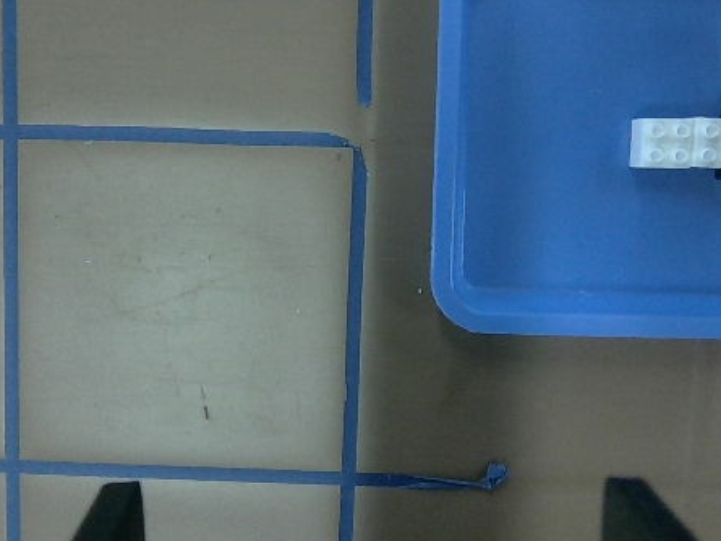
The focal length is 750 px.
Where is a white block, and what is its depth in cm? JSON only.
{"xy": [665, 143], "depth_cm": 48.6}
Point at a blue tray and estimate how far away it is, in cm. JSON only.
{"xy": [585, 25], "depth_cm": 49.8}
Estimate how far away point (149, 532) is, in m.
0.543
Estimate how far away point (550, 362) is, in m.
0.524
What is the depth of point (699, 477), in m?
0.530
